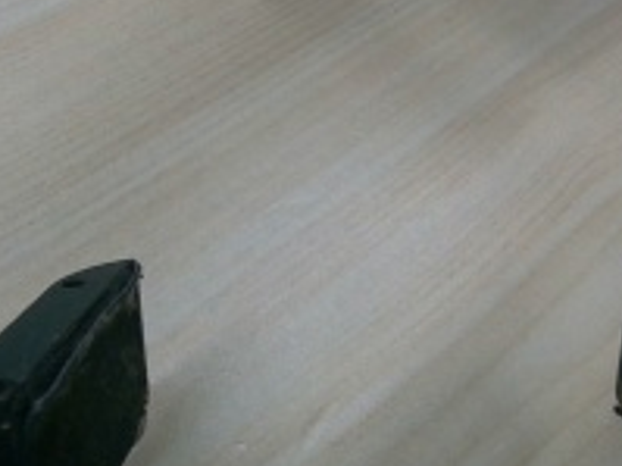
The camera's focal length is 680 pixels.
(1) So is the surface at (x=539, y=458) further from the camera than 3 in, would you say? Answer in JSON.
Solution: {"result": true}
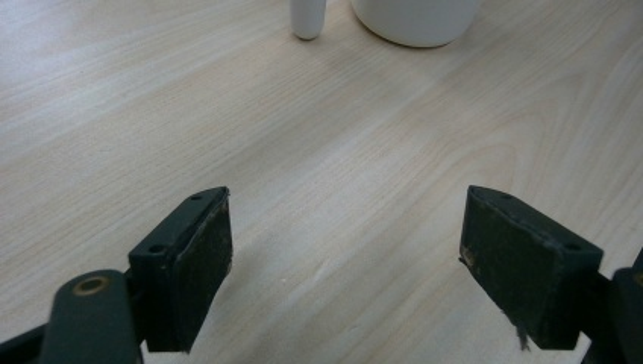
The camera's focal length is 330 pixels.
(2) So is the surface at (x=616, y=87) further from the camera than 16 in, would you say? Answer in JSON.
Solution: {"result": false}
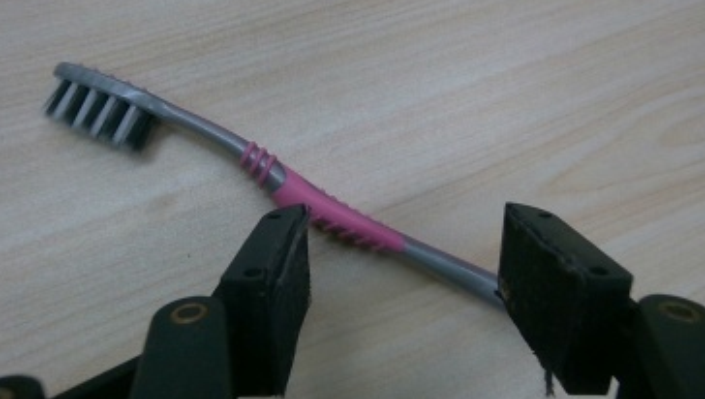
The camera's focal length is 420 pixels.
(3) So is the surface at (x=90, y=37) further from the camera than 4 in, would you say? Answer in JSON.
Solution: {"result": true}
